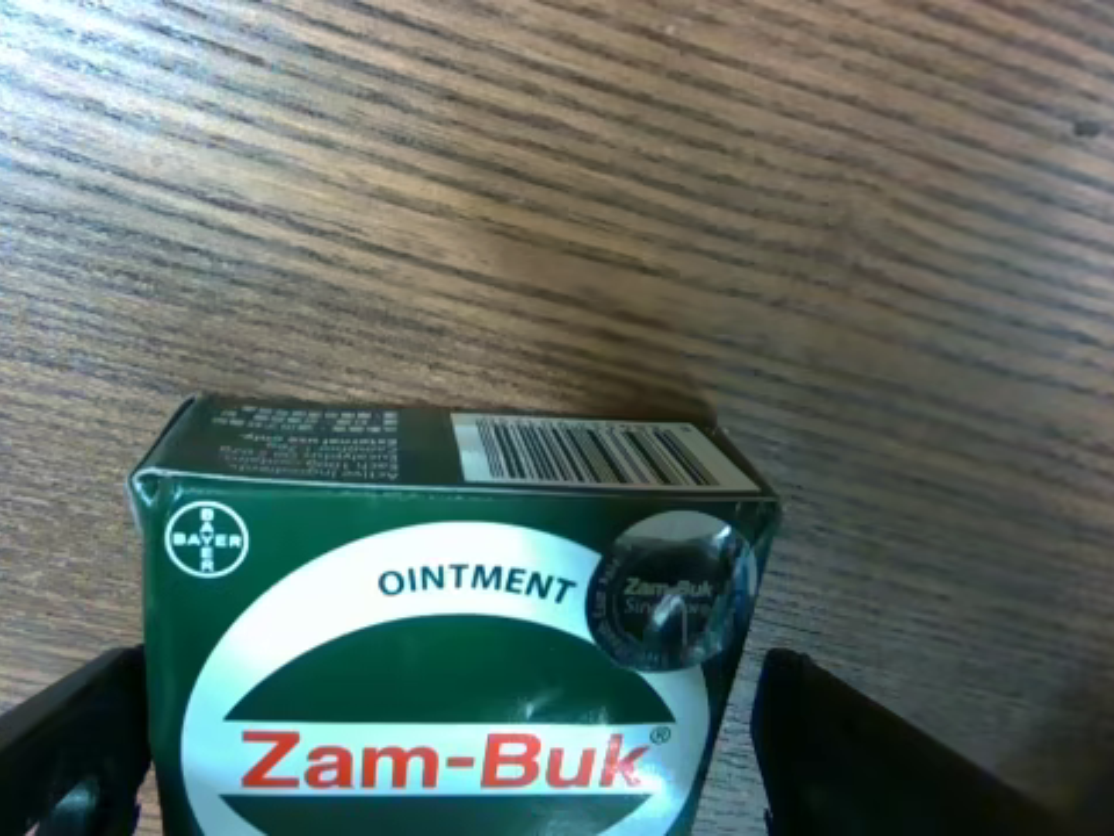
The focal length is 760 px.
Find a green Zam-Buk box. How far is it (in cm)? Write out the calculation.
Pixel: (449, 584)
Endpoints: (147, 616), (748, 616)
Size in pixels = 748 - 147 = 601 px
Actual size: about 5.7 cm
Distance = focal length * actual size / size in pixels = 760 * 5.7 / 601 = 7.2 cm
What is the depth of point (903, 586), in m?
0.107
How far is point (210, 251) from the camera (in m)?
0.086
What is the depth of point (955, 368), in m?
0.096
